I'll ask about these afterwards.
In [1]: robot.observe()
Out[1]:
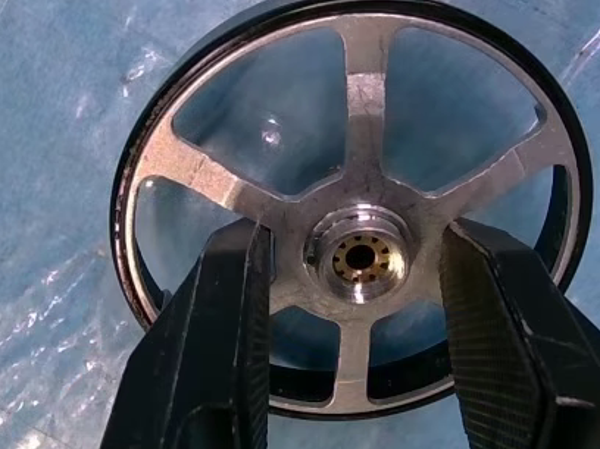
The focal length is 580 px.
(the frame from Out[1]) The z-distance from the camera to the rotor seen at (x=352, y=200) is 3.7 inches.
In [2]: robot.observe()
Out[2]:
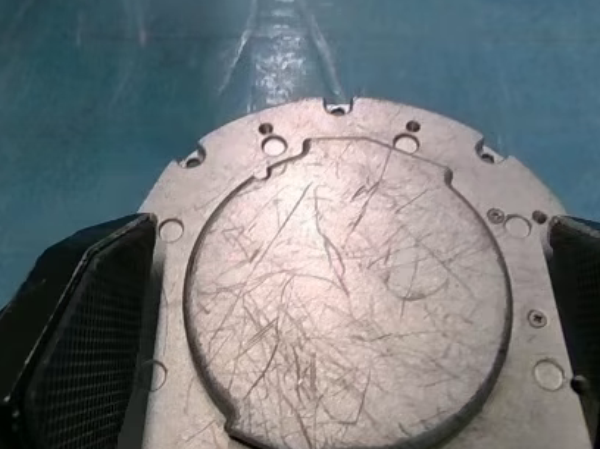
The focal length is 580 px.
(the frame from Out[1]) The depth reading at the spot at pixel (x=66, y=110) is 4.4 inches.
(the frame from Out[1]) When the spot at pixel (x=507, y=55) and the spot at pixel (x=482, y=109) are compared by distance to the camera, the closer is the spot at pixel (x=507, y=55).
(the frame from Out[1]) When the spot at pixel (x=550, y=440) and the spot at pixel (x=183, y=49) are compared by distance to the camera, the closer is the spot at pixel (x=550, y=440).
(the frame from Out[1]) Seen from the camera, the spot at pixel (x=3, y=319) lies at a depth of 4.8 inches.
